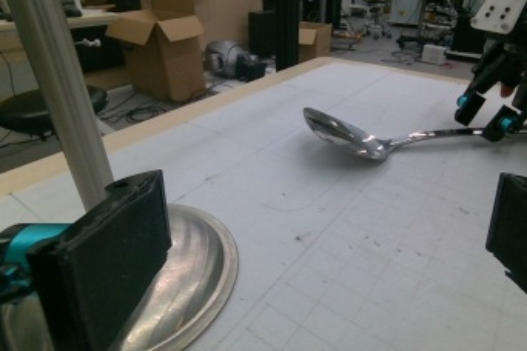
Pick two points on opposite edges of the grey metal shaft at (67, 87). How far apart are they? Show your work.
Physical span ≈ 1.8 cm
Edge pixels: (44, 96), (83, 82)
Span in the image = √((83 - 44)² + (96 - 82)²) = 41 px
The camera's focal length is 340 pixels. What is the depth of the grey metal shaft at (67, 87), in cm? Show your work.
Distance from the camera = focal length × physical span / span in the image = 340 × 1.8 / 41 = 14.9 cm
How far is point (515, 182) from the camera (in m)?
0.081
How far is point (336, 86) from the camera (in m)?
0.570
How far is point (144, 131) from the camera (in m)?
0.410
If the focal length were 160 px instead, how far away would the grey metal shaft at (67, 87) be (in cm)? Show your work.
Distance from the camera = focal length × physical span / span in the image = 160 × 1.8 / 41 = 7.0 cm
